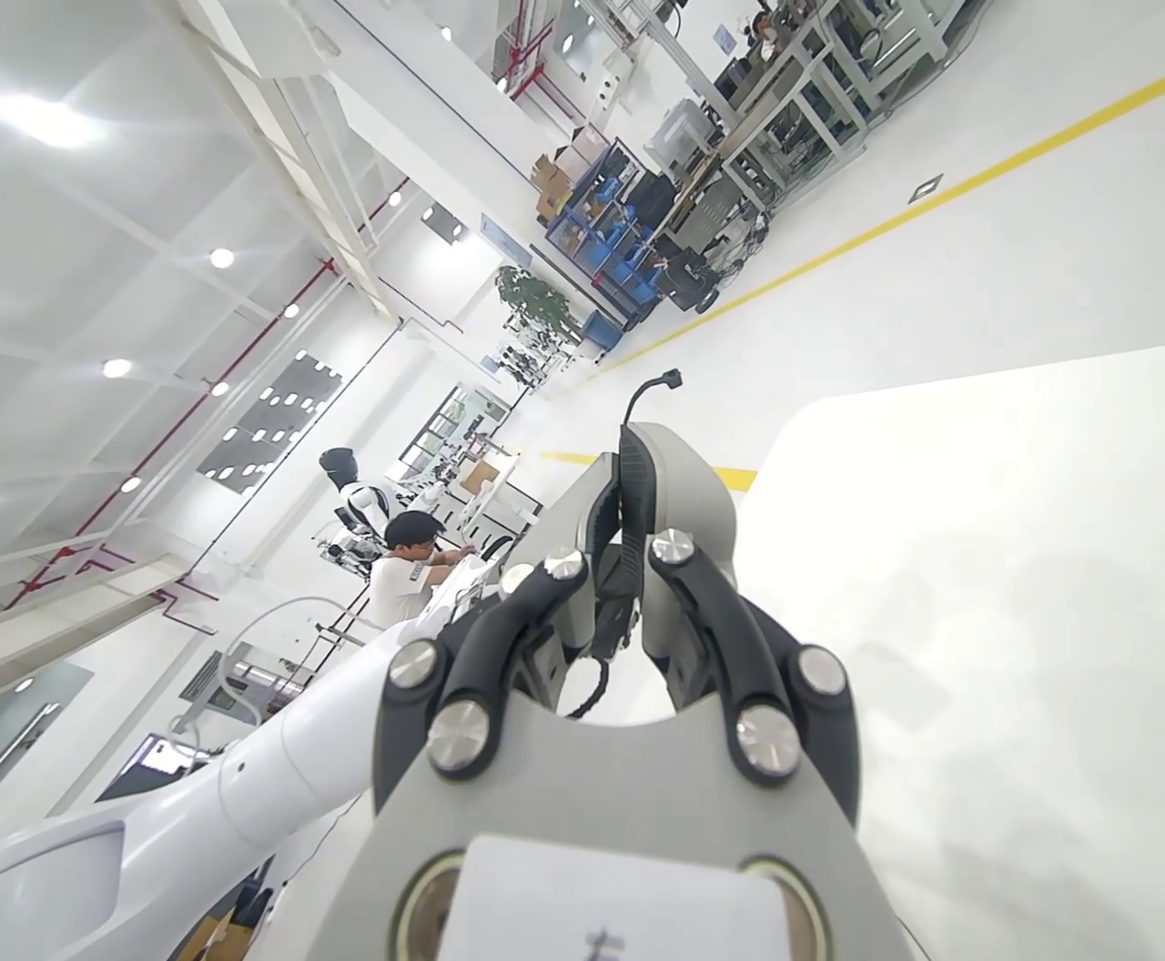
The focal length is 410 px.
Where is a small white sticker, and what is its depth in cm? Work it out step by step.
Position in the image: (523, 902)
Edge pixels: (454, 898), (781, 898)
Size in the image = 781 - 454 = 327 px
True size: about 3.5 cm
Depth = focal length * true size / size in the image = 410 * 3.5 / 327 = 4.4 cm
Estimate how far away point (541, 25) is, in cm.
527.0
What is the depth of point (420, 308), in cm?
624.7
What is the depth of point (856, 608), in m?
0.325
